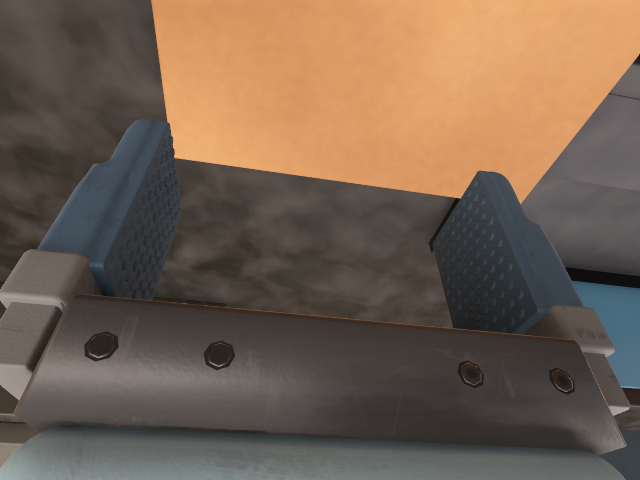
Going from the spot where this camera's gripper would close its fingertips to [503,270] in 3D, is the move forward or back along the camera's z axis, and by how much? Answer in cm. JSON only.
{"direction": "back", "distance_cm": 2.7}

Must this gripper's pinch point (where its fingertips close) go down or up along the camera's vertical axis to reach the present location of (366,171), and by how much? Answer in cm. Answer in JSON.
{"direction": "up", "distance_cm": 2.4}

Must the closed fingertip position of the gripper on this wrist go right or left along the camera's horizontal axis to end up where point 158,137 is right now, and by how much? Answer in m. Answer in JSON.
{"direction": "left", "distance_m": 0.045}

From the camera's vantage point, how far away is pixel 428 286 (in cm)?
44.3

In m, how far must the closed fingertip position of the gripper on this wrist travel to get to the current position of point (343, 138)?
0.09

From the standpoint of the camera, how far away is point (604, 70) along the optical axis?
7.16 inches

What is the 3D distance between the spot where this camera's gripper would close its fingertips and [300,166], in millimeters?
99

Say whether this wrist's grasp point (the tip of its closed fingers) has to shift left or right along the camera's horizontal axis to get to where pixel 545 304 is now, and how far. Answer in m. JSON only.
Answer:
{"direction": "right", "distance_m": 0.053}

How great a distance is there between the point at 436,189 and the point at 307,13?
126 mm

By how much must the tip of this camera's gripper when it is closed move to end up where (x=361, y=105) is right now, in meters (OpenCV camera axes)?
(0.021, -0.052, 0.065)

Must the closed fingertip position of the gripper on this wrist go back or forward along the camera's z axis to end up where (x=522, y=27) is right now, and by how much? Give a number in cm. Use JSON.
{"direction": "forward", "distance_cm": 3.7}

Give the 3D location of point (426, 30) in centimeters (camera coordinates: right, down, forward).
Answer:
(4.7, -9.2, 16.9)

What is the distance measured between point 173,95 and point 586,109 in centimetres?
21.1

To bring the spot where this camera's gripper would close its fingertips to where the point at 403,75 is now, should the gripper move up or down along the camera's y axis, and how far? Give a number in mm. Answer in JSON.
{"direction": "up", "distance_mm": 63}

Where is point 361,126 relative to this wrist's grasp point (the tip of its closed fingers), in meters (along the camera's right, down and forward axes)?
(0.022, -0.044, 0.074)

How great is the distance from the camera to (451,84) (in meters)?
0.19

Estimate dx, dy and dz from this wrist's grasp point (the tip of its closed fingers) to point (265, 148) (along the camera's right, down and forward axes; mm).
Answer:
(-31, -35, 85)

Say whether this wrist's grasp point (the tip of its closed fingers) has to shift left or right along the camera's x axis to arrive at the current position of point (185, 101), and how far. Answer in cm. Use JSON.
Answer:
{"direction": "left", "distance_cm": 6.9}

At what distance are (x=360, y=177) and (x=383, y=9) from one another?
91mm

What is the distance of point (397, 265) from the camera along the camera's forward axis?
16.24 inches
